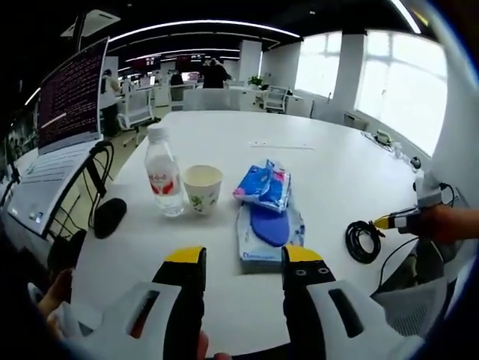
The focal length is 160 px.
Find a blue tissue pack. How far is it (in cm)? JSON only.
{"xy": [265, 185], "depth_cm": 32.3}
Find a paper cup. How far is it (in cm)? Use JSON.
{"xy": [202, 179], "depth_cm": 28.0}
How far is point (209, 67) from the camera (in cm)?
218.2
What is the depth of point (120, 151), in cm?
195.3
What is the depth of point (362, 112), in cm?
213.1
